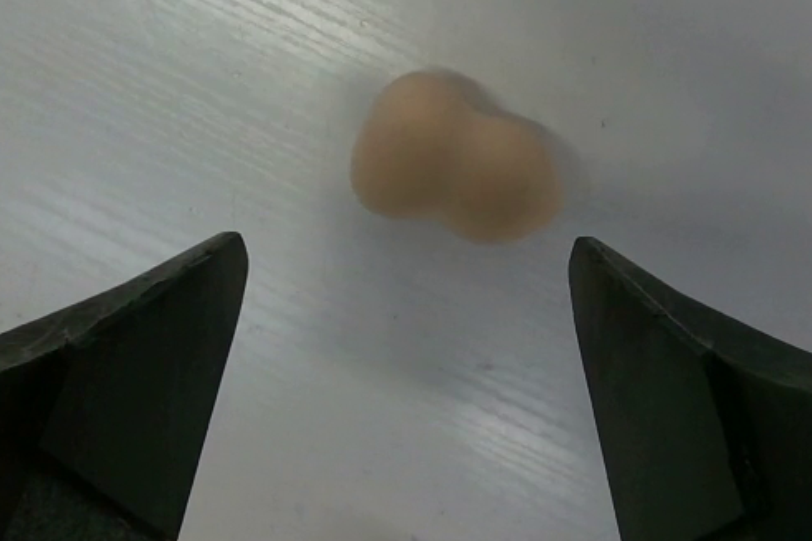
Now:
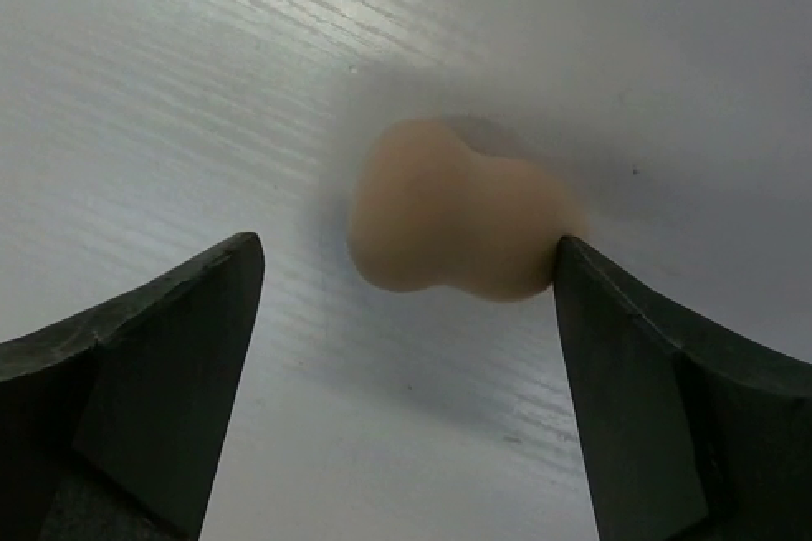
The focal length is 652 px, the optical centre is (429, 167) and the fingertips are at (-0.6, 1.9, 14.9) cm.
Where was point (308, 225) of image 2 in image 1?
[301, 215]
